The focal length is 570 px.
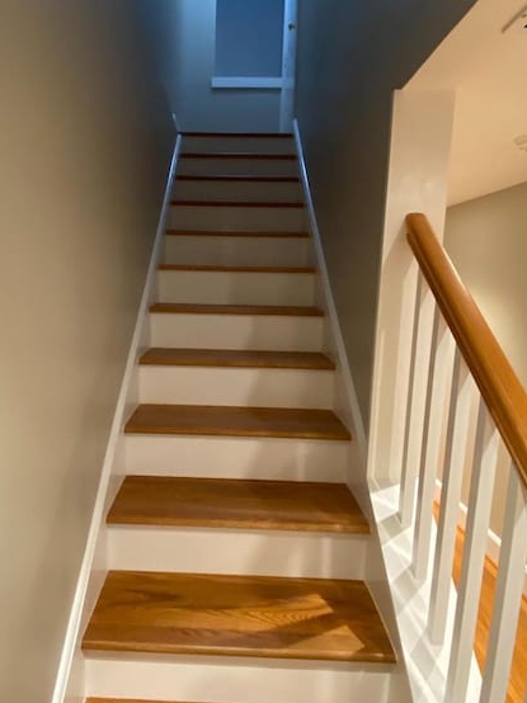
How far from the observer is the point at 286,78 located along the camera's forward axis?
4331 mm

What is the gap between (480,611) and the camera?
7.55 feet

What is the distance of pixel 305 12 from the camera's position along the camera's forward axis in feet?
11.0

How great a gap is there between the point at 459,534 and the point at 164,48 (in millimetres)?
2933

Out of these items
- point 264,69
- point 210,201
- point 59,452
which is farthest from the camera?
point 264,69

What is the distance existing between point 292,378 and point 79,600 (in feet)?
3.46

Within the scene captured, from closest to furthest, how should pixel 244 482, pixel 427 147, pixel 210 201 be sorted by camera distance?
pixel 427 147, pixel 244 482, pixel 210 201

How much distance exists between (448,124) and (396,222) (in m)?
0.28

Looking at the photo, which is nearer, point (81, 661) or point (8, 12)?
point (8, 12)

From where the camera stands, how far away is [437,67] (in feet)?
4.36

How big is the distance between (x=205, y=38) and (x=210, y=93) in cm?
42

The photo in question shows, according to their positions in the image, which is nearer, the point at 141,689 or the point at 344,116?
the point at 141,689

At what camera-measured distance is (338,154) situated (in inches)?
88.6

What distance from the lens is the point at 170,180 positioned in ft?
10.3

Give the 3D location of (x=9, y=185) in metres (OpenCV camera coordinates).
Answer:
(-0.43, -0.28, 0.92)

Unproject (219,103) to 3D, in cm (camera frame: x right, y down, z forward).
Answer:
(-37, -203, 459)

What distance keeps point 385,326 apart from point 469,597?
0.73 meters

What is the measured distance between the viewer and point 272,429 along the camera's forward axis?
1.89 m

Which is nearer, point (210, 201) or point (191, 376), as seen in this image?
point (191, 376)

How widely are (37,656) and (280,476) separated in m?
0.96

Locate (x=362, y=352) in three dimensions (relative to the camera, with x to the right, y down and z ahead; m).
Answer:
(0.30, 0.00, 1.80)

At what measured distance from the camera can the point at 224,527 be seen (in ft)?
5.29

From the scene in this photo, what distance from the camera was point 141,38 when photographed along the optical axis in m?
2.26
